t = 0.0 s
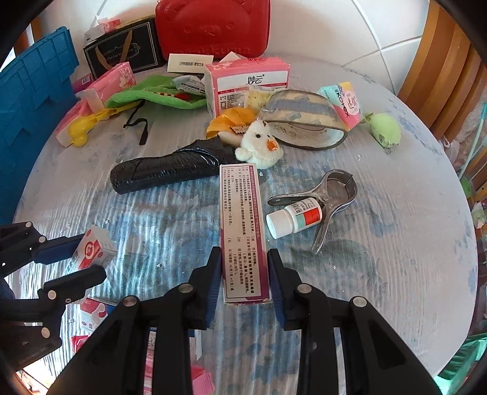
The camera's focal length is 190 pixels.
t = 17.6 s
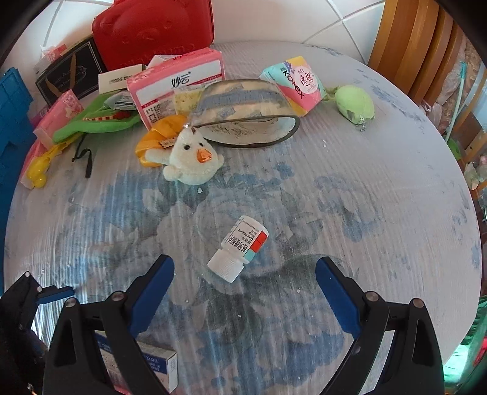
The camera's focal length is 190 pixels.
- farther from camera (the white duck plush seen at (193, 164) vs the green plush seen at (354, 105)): The green plush
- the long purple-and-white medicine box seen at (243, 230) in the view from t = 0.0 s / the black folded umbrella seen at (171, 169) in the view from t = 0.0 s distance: 12.0 cm
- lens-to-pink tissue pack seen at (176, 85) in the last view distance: 17.0 cm
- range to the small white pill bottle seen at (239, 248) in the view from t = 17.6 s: 13.6 cm
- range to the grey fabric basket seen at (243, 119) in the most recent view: 16.6 cm
